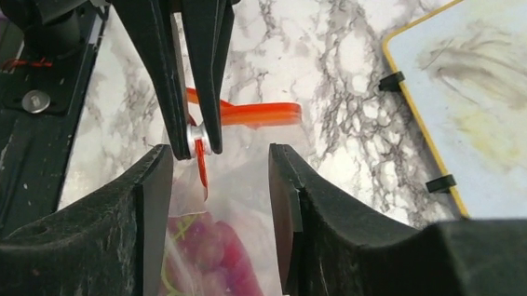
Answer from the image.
### The food, relative to the gripper: left side or right side? Reply in plain English.
Horizontally, the food is offset from the gripper to the left.

### How much more must the gripper move forward for its fingers to be level with the food? Reply in plain English.
The remaining forward travel before the fingers are even with the food is 20mm.

